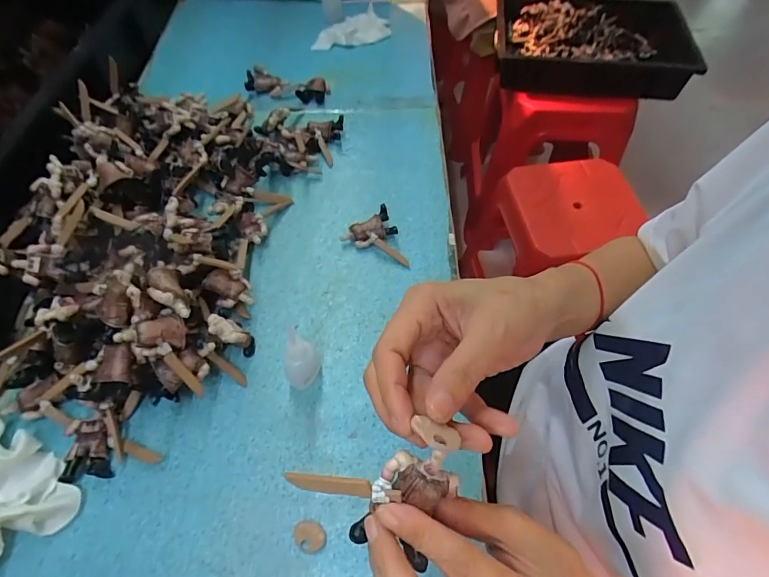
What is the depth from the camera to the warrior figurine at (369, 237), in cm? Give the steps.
Opposite edges: (340, 239), (409, 267)
Real size parallel to the image plane ≈ 8.3 cm
Apparent size = √((409 - 340)² + (267 - 239)²) = 74 px
Focal length ≈ 430 px
Distance from the camera = focal length × real size / apparent size = 430 × 8.3 / 74 = 48.2 cm
